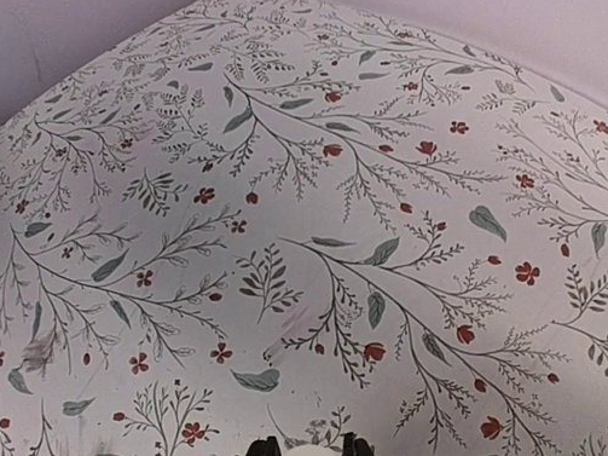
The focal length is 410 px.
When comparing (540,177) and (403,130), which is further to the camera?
(403,130)

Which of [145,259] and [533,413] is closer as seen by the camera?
[533,413]

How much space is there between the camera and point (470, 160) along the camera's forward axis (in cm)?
29.5

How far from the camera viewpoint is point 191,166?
0.333 meters

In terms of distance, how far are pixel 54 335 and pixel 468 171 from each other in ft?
1.065

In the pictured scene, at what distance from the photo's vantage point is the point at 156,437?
0.201m

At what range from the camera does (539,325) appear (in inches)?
8.23

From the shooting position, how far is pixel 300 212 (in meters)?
0.285

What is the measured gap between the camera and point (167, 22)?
0.560m

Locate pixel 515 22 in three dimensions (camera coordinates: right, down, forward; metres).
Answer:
(0.225, -0.222, 0.365)

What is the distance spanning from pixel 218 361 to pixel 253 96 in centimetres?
25.8

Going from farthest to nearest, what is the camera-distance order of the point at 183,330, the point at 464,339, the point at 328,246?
the point at 328,246, the point at 183,330, the point at 464,339

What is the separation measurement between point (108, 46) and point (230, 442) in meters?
0.640

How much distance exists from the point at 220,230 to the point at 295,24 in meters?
0.324

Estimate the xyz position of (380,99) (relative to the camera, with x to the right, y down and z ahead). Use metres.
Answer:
(0.068, -0.115, 0.354)

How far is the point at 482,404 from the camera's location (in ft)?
0.620

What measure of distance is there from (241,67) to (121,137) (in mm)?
149

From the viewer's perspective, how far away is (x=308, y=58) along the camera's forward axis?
0.416 m

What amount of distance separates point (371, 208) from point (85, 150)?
0.296m

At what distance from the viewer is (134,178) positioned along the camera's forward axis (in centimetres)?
33.6

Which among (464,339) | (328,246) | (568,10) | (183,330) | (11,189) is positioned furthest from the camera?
(11,189)

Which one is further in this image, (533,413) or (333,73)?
(333,73)

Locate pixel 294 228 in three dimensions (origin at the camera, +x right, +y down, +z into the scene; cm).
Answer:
(-0.7, 0.0, 27.7)
